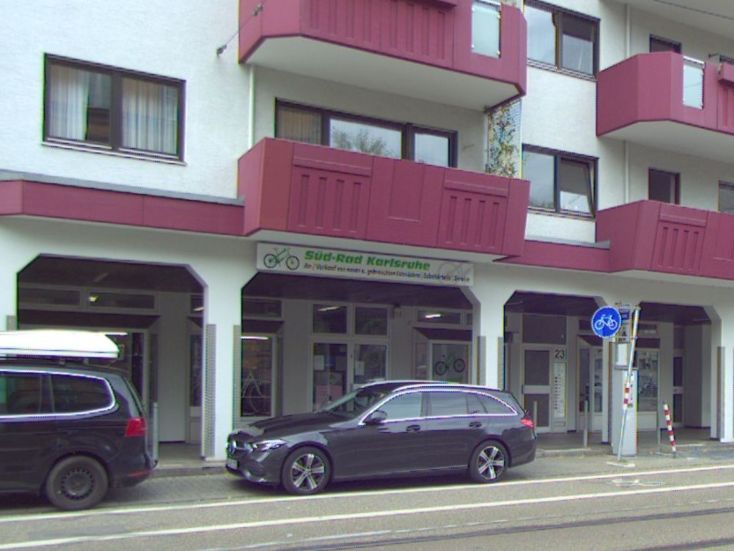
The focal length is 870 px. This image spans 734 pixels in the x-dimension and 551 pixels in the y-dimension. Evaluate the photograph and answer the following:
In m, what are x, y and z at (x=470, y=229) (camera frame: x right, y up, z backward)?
(1.77, 0.75, -14.81)

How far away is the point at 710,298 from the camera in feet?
61.7

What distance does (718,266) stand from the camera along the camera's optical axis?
1726 cm

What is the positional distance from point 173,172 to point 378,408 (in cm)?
491

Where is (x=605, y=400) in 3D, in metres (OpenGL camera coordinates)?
(4.91, -2.44, -17.26)

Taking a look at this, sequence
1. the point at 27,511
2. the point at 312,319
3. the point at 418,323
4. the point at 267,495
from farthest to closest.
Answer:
the point at 312,319, the point at 418,323, the point at 267,495, the point at 27,511

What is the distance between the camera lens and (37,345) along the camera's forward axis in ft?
36.0

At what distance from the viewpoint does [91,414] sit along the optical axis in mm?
10914

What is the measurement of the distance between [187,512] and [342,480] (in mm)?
3205

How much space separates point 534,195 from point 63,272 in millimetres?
10250

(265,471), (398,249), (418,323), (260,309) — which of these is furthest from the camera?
(418,323)

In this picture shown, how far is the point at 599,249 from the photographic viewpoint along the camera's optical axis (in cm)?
1696

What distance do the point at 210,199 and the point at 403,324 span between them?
721 cm

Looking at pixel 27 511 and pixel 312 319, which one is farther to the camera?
pixel 312 319

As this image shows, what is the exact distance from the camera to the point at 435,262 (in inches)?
622

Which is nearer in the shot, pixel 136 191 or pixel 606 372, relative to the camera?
pixel 136 191

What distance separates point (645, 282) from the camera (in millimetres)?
18037

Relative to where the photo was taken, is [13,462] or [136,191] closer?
[13,462]

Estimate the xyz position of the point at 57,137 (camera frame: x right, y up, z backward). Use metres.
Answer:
(-4.37, 1.88, -13.68)

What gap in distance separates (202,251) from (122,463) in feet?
13.5

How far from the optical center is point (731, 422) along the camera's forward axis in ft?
73.5

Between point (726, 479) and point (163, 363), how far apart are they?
10997 mm

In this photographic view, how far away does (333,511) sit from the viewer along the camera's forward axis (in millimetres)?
9371
